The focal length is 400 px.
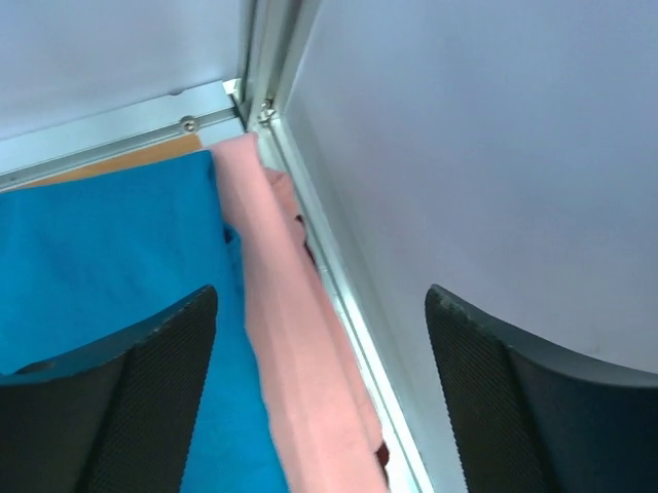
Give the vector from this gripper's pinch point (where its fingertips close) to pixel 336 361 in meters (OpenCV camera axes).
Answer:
(0.008, 0.042, 0.064)

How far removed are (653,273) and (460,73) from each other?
3.20 inches

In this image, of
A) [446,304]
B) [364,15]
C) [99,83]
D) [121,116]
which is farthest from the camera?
[121,116]

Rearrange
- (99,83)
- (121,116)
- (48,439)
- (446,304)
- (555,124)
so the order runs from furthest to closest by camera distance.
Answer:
1. (121,116)
2. (99,83)
3. (446,304)
4. (555,124)
5. (48,439)

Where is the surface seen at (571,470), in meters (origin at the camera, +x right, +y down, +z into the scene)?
(0.041, 0.038, 0.066)

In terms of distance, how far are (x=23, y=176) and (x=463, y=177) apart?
25.8 centimetres

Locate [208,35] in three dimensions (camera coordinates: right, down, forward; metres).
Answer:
(-0.071, -0.127, 0.240)

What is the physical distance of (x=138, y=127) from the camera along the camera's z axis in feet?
0.87

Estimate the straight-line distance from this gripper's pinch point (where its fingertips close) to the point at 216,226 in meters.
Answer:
0.07

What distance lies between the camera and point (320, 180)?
28.8 cm

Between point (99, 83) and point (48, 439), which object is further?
point (99, 83)

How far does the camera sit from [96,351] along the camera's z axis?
88mm

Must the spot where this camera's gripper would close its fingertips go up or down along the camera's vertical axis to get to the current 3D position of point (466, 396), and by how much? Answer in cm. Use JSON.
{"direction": "down", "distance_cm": 2.2}

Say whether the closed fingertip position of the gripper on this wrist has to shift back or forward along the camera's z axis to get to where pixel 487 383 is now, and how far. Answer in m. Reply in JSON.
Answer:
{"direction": "back", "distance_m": 0.053}

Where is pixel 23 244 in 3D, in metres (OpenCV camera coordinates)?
(-0.129, 0.000, 0.168)

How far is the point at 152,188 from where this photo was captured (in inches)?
7.18

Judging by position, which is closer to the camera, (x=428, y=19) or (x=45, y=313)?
(x=428, y=19)

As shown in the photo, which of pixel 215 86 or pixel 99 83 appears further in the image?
pixel 215 86

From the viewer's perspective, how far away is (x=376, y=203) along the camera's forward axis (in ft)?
0.73

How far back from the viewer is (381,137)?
191 mm

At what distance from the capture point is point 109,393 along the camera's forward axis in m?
0.08

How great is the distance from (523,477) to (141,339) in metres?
0.09

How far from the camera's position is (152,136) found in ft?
0.88

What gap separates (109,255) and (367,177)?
134 millimetres

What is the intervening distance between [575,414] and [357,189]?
187mm

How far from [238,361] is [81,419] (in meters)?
0.12

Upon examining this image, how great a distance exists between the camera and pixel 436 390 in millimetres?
244
